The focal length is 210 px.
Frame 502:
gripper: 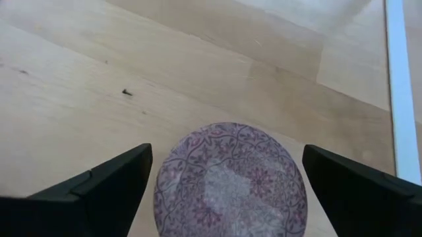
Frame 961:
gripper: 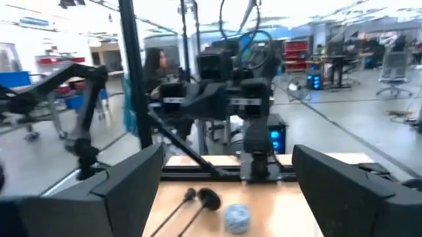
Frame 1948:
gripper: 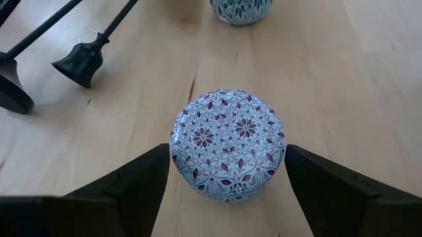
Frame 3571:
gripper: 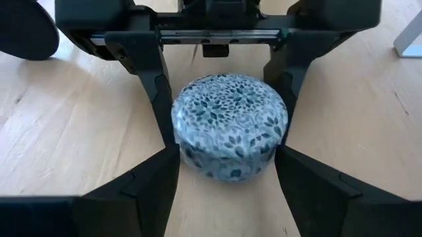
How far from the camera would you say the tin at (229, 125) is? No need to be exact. 103 millimeters
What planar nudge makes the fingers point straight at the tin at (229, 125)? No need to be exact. 1 millimeter left / 16 millimeters up
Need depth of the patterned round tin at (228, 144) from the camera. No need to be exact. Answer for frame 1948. 98 millimeters
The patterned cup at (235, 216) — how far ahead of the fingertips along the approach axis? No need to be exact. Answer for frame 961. 272 millimeters
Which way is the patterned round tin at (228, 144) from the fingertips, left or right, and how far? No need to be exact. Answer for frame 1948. 2 millimeters left
